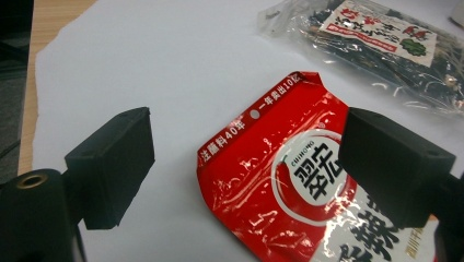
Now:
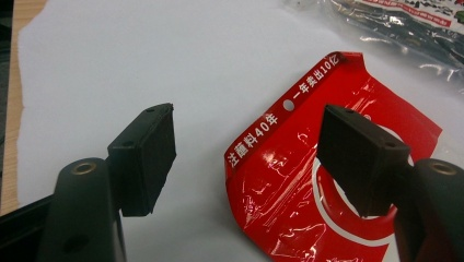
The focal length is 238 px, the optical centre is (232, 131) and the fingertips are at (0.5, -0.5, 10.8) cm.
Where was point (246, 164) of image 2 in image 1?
[217, 160]
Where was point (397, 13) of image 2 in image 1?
[353, 40]
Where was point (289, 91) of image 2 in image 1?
[256, 102]
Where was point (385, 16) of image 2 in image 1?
[342, 43]
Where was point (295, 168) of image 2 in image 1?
[258, 164]
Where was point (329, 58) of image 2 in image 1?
[291, 76]
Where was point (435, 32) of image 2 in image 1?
[383, 56]
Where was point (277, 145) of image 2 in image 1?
[243, 146]
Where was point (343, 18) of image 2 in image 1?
[309, 43]
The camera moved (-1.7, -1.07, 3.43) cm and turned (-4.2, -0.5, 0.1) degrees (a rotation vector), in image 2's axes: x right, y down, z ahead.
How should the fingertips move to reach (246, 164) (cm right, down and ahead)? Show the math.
In image 1: (217, 160)
Lens distortion: small
Corrected for the turn = (217, 160) rotated by (4.2, 0.5, -0.1) degrees = (219, 142)
Parallax in x = 219 - 246 = -27 px
Pixels from centre = 219 - 232 = -13 px
Depth = (focal length · move right - pixels from centre · move ahead) / parallax = (238 · (-1.7) - (-13) · 3.43) / (-27) = (-404.6 - (-44.59)) / (-27) = -360.01 / (-27) = 13.3 cm
Right of the camera = (x - centre x) · depth / focal length = (246 - 232) · 13.3 / 238 = 0.8 cm
Down from the camera = (y - centre y) · depth / focal length = (164 - 131) · 13.3 / 238 = 1.8 cm
From the fingertips = (right, down, depth) - fingertips = (0.8, 1.8, 13.3) - (0.5, -0.5, 10.8) = (0.3, 2.3, 2.5) cm
Would the fingertips close on that exact spot? no
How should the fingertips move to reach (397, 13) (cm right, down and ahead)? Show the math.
In image 1: (353, 40)
Lens distortion: small
Corrected for the turn = (353, 40) rotated by (4.2, 0.5, -0.1) degrees = (359, 19)
Parallax in x = 359 - 397 = -38 px
Pixels from centre = 359 - 232 = 127 px
Depth = (focal length · move right - pixels from centre · move ahead) / parallax = (238 · (-1.7) - 127 · 3.43) / (-38) = (-404.6 - 435.61) / (-38) = -840.21 / (-38) = 22.1 cm
Right of the camera ≈ 15.6 cm
Down from the camera ≈ -11.1 cm
From the fingertips = (right, down, depth) - fingertips = (15.6, -11.1, 22.1) - (0.5, -0.5, 10.8) = (15.1, -10.6, 11.3) cm
Would the fingertips close on that exact spot? no
